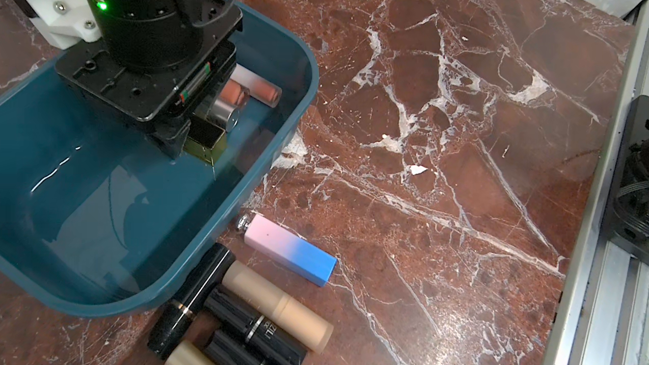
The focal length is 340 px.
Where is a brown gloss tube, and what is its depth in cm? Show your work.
Position in the image: (278, 306)
Edges: (227, 270), (327, 341)
Span in pixels = √((327 − 227)² + (341 − 270)²) = 123 px
True span ≈ 8.3 cm
Depth = focal length × true span / span in pixels = 340 × 8.3 / 123 = 22.9 cm
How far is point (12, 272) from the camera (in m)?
0.175
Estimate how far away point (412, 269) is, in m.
0.281
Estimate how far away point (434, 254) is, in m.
0.289
